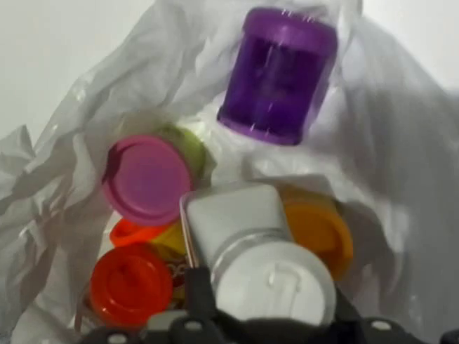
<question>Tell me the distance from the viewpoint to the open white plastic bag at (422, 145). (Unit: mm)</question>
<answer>270</answer>
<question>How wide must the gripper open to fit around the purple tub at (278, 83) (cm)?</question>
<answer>4.8</answer>
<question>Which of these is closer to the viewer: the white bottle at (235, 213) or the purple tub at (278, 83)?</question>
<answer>white bottle</answer>
